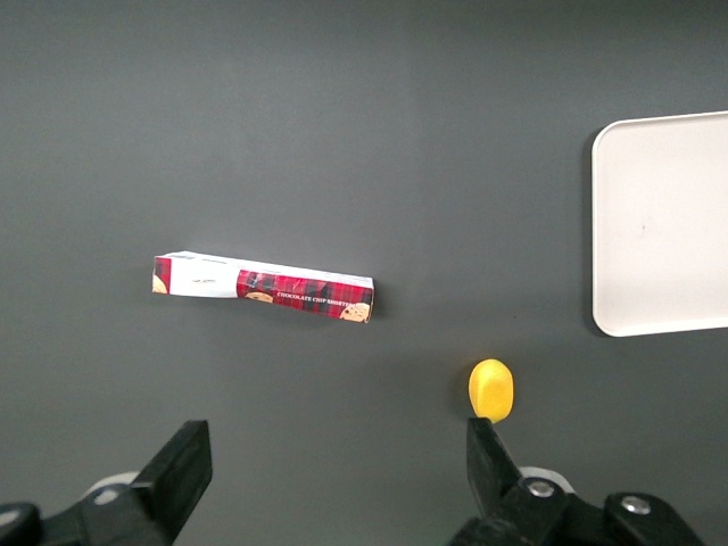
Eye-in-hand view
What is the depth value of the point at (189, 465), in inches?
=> Around 5.1in
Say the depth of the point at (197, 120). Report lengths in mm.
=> Around 521mm
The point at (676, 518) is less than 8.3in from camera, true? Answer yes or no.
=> Yes
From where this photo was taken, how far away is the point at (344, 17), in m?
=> Around 0.506m
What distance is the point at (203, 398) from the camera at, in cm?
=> Around 57.6cm
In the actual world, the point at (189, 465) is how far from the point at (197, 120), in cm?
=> Around 48.4cm
